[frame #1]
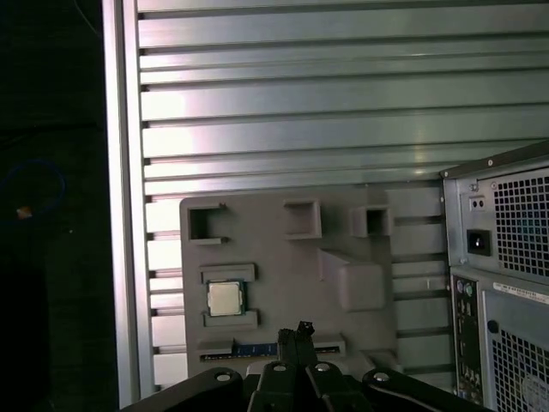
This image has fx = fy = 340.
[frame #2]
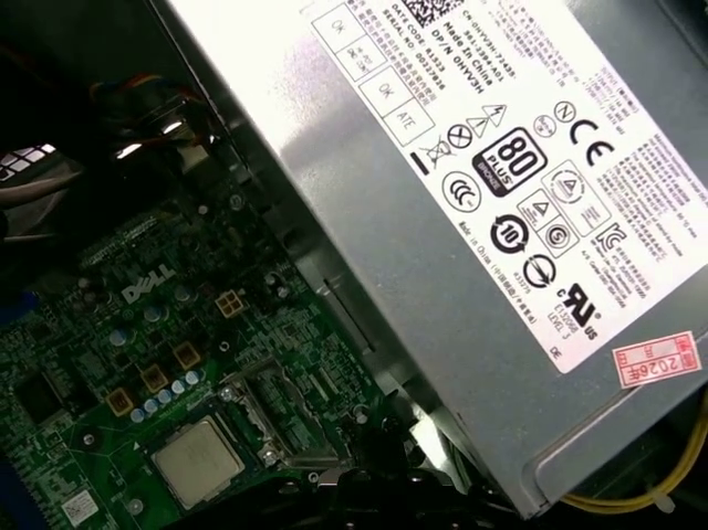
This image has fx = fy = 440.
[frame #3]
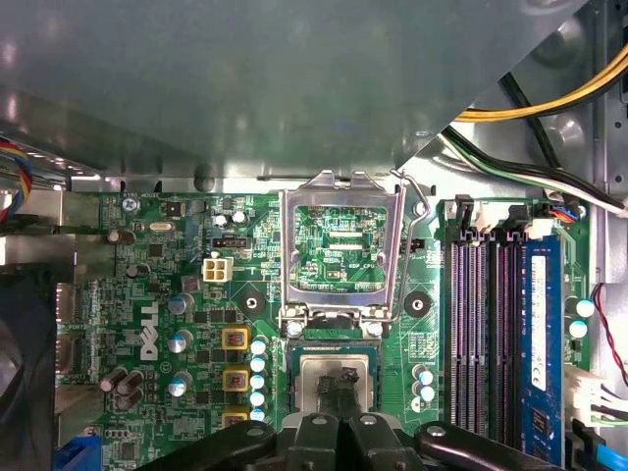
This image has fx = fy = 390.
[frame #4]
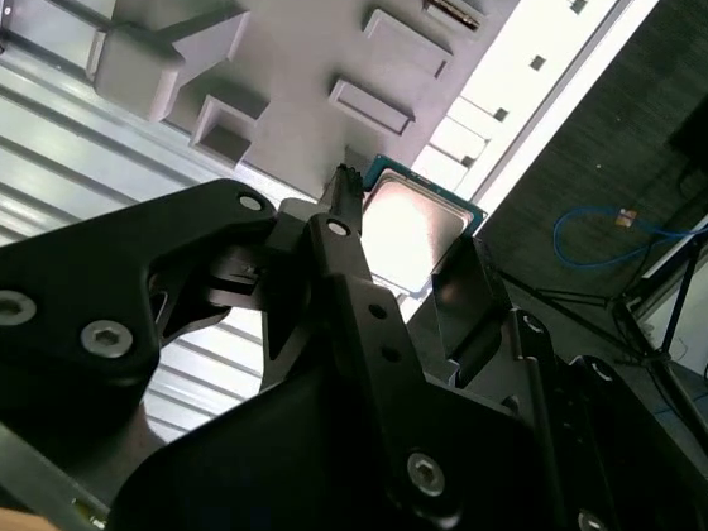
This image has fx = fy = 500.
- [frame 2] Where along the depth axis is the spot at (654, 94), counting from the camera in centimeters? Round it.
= 8
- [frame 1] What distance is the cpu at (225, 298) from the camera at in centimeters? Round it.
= 34
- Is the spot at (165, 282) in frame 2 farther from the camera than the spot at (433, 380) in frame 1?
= Nope.
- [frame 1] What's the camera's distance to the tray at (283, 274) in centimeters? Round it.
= 36
